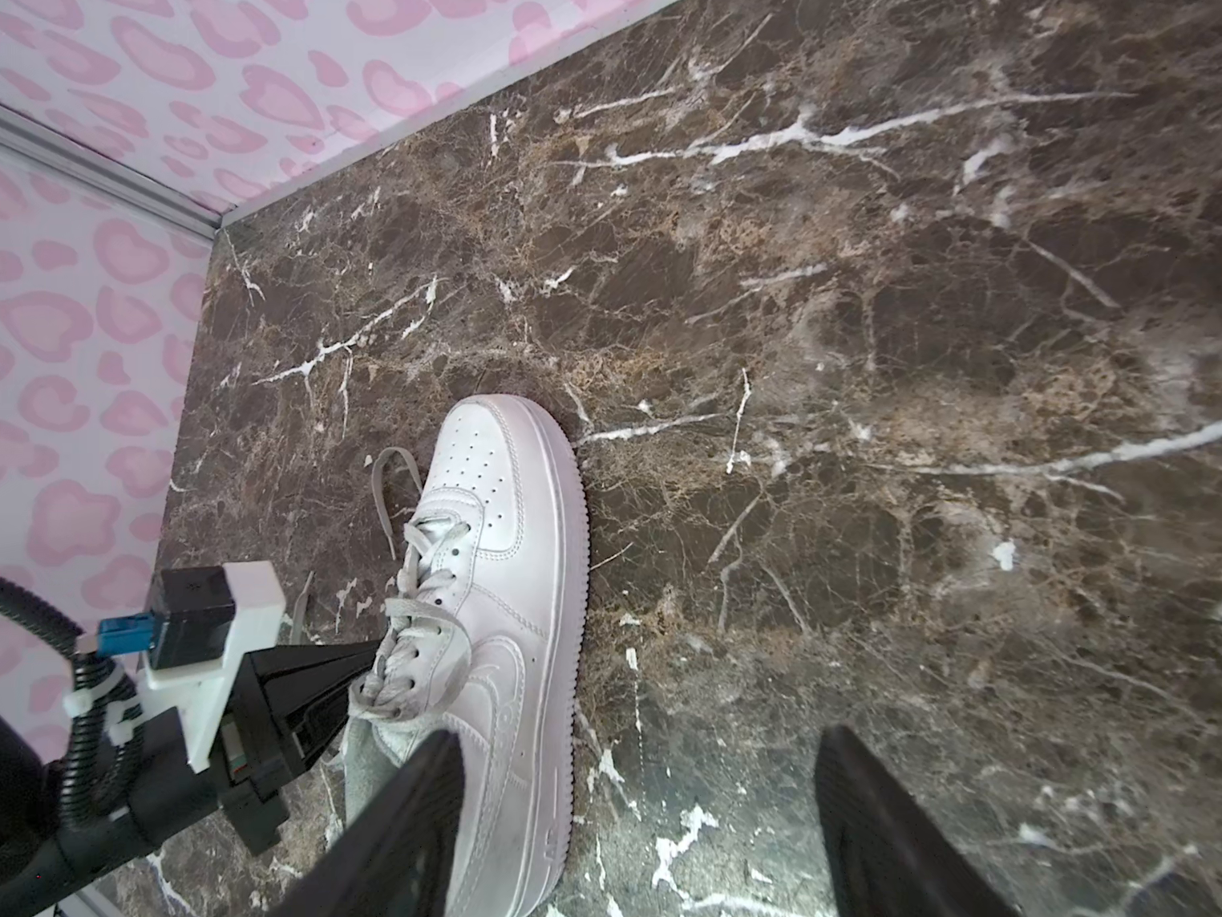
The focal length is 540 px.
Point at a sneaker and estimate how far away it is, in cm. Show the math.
Location: (487, 611)
Edge pixels: (376, 655), (576, 669)
Size in the image = √((576 - 376)² + (669 - 655)²) = 200 px
Real size ≈ 10.7 cm
Distance from the camera = focal length · real size / size in the image = 540 · 10.7 / 200 = 28.9 cm
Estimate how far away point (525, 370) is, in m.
0.38
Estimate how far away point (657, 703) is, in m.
0.29
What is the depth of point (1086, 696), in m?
0.21
